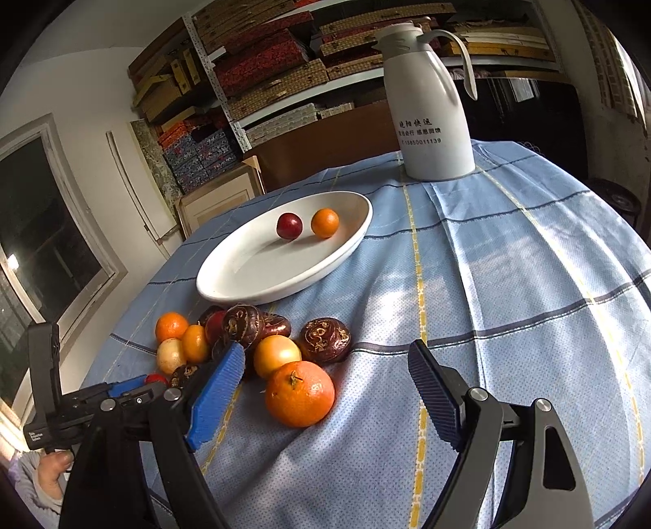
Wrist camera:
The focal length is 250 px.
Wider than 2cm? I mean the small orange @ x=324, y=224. yes
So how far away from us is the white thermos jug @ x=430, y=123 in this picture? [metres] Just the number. 0.325
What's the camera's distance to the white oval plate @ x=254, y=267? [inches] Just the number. 13.7
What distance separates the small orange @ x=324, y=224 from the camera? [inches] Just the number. 13.0
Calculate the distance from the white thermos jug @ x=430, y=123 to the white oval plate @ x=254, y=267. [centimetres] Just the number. 35.8
